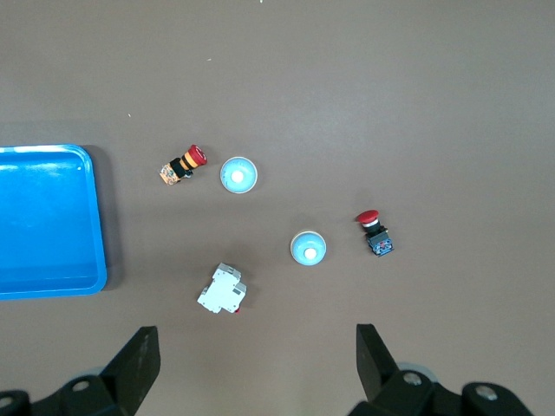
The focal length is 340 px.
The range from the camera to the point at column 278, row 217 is 61.0 cm.
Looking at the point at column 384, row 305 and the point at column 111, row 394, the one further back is the point at column 384, row 305.
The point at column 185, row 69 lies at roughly 56.6 cm from the camera.
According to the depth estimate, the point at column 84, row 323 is 63.1 cm from the camera.
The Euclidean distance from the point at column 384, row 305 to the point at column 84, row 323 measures 57.1 cm.
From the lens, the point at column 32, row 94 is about 56.5 cm away.
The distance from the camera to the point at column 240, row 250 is 61.7 cm.
